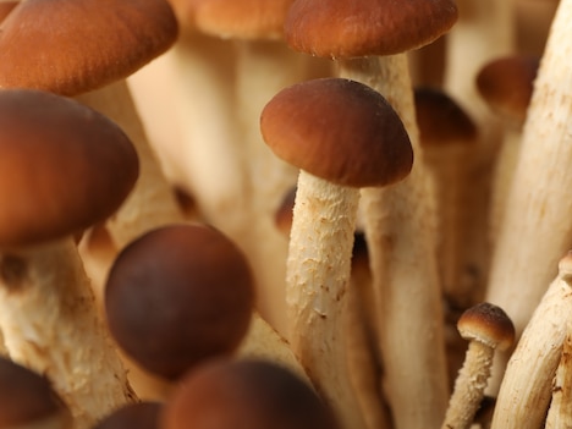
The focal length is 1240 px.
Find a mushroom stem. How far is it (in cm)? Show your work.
Location: (150, 175)
Edges: (114, 82), (150, 229)
Apparent size = sqrt((150 - 114)^2 + (229 - 82)^2) = 151 px
Real size: about 3.0 cm
Distance from the camera = focal length * real size / apparent size = 1240 * 3.0 / 151 = 24.6 cm
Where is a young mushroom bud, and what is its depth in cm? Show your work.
Location: (179, 298)
Edges: (126, 352), (232, 243)
Apparent size = sqrt((232 - 126)^2 + (352 - 243)^2) = 152 px
Real size: about 2.2 cm
Distance from the camera = focal length * real size / apparent size = 1240 * 2.2 / 152 = 17.9 cm
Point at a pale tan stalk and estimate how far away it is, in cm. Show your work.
Location: (264, 168)
Edges: (262, 40), (276, 329)
Apparent size = sqrt((276 - 262)^2 + (329 - 40)^2) = 289 px
Real size: about 6.1 cm
Distance from the camera = focal length * real size / apparent size = 1240 * 6.1 / 289 = 26.2 cm
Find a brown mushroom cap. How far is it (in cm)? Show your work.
Location: (369, 10)
Edges: (285, 21), (454, 0)
Apparent size = sqrt((454 - 285)^2 + (21 - 0)^2) = 170 px
Real size: about 2.8 cm
Distance from the camera = focal length * real size / apparent size = 1240 * 2.8 / 170 = 20.4 cm
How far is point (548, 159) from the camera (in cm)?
23.4
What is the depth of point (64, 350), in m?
0.197
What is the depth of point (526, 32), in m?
0.315
